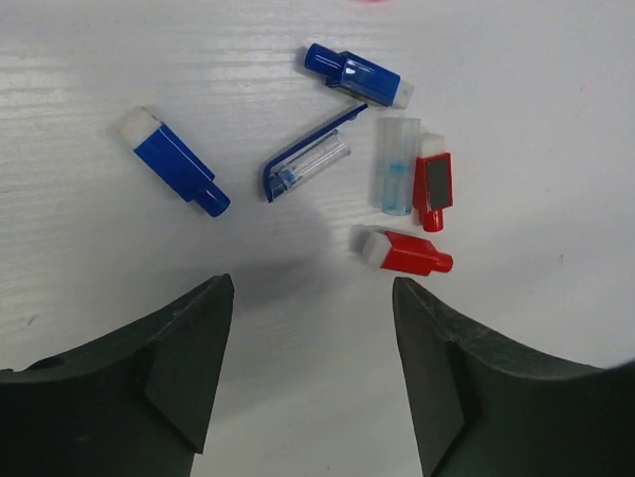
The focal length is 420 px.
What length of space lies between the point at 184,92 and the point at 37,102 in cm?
4.2

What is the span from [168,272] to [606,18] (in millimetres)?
224

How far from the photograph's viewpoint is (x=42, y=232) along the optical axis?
5.21 inches

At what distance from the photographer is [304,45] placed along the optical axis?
5.66 inches

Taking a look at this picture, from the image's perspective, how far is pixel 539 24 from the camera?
176 millimetres

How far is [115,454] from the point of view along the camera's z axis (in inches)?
3.01

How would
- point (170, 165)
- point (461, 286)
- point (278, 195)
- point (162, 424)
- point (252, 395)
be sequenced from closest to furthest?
1. point (162, 424)
2. point (170, 165)
3. point (278, 195)
4. point (252, 395)
5. point (461, 286)

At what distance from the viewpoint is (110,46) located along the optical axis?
0.407ft

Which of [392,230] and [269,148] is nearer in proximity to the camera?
[269,148]

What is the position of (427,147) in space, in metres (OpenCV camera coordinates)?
(0.044, -0.036, 0.164)

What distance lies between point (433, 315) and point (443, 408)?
2.3 centimetres

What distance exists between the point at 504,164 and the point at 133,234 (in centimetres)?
16.1

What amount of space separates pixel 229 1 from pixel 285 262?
9.3cm

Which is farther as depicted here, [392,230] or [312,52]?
[392,230]

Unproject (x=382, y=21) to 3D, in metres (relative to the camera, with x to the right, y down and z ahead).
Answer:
(0.024, -0.080, 0.151)

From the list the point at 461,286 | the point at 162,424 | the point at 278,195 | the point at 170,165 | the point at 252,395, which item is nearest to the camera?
the point at 162,424

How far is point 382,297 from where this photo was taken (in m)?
0.188

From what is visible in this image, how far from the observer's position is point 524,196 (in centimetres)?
20.2

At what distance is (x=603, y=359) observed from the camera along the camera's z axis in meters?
0.272

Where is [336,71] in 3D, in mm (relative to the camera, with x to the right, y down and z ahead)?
(6, -57, 141)

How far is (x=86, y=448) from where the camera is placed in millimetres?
67

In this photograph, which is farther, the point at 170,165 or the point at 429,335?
the point at 170,165

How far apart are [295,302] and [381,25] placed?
0.112 meters
